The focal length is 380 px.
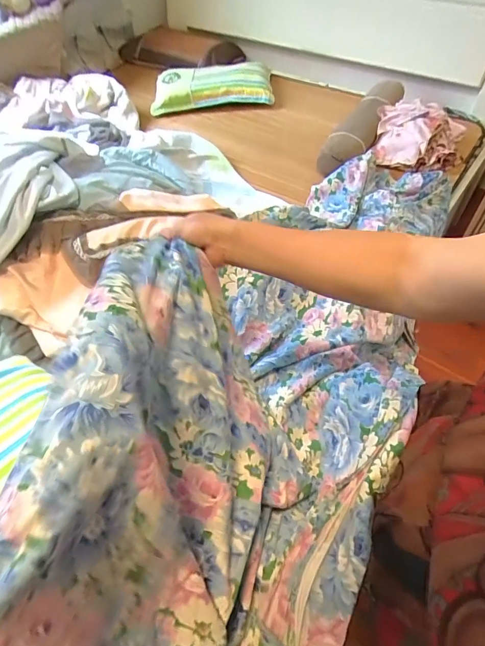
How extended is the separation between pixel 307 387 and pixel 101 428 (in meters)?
0.510

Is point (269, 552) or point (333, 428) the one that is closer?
point (269, 552)

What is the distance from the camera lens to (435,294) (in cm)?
36.4

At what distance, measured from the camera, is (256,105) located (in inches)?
59.90

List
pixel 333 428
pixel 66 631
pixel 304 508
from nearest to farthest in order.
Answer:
pixel 66 631 < pixel 304 508 < pixel 333 428

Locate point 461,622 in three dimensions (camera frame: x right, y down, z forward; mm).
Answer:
(142, 195, 248)

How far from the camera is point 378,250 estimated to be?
1.268 ft

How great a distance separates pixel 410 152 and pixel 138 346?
1.159 metres

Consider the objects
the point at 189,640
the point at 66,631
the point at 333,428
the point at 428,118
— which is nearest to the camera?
the point at 66,631

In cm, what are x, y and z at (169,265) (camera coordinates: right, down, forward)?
(-9.4, -7.4, 48.9)

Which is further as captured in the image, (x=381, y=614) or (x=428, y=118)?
(x=428, y=118)

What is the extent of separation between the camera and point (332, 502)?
1.824 feet

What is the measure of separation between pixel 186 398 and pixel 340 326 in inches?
17.23

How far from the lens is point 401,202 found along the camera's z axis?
39.90 inches

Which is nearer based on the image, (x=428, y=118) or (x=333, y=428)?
(x=333, y=428)

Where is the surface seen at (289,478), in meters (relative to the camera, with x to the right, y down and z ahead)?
(0.072, 0.240, 0.590)

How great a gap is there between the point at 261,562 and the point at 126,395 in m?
0.382

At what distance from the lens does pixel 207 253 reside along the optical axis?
495 millimetres

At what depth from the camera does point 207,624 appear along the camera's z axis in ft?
1.329

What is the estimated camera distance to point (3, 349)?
78.4cm

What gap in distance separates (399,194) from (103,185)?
78.2 cm

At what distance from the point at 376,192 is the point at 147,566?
1.029 m

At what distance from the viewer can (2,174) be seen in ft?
2.705
